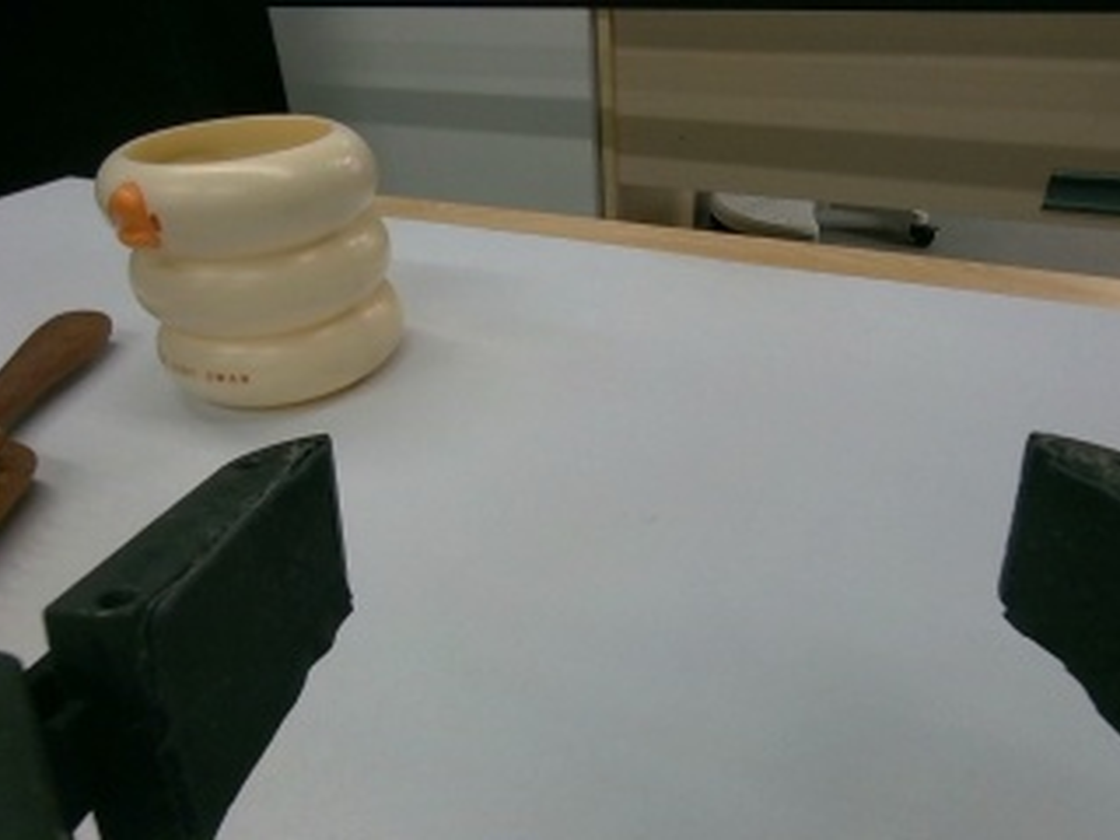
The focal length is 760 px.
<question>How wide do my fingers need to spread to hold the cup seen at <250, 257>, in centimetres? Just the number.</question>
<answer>10</answer>
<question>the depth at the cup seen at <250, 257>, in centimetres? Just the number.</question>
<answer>28</answer>
